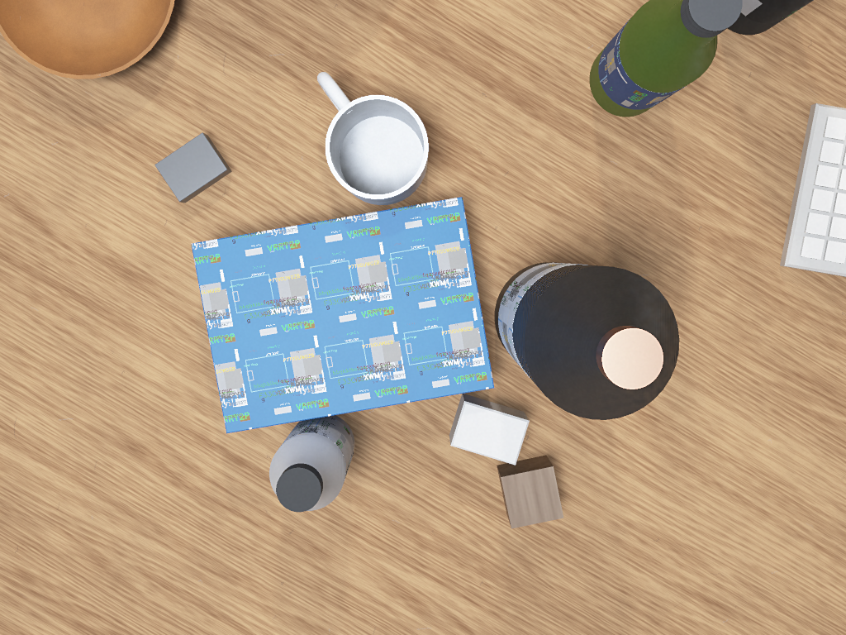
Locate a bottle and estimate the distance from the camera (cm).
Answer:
(659, 53), 59.7 cm

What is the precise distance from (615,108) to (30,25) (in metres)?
0.461

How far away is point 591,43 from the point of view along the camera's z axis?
2.490ft

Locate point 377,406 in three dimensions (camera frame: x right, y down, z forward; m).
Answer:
(-0.034, 0.067, 0.716)

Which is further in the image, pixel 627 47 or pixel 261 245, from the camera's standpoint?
pixel 261 245

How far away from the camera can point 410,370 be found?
2.343ft

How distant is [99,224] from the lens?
0.768 m

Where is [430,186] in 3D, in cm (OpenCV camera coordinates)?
(0.6, -10.6, 76.6)

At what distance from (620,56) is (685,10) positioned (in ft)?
0.356

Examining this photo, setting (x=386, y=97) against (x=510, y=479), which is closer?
(x=386, y=97)

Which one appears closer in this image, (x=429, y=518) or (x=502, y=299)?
(x=502, y=299)

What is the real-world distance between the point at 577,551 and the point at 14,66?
1.976 feet

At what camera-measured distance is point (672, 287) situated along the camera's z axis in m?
0.772

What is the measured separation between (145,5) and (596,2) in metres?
0.357

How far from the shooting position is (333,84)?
687mm

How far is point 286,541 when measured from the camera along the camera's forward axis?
786 mm

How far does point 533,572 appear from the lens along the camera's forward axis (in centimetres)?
78.8

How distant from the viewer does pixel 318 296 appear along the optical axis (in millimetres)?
710
